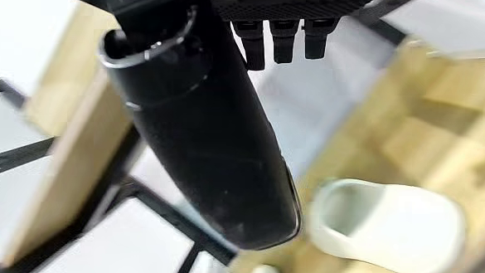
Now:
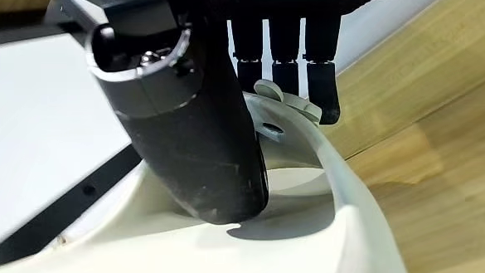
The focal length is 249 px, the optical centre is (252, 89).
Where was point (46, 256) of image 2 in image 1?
out of view
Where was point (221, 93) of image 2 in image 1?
on the gripper
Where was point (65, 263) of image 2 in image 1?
out of view
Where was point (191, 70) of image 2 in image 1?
on the gripper
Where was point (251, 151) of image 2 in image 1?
on the gripper
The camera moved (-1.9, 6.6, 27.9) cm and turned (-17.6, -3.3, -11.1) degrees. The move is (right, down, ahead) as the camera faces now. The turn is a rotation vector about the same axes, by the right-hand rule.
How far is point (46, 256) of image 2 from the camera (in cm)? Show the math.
In image 1: out of view, so can't triangulate
Estimated depth ≈ 9.4 cm
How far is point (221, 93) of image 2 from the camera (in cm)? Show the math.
In image 1: it moves with the camera, so can't triangulate
Estimated depth ≈ 6.5 cm
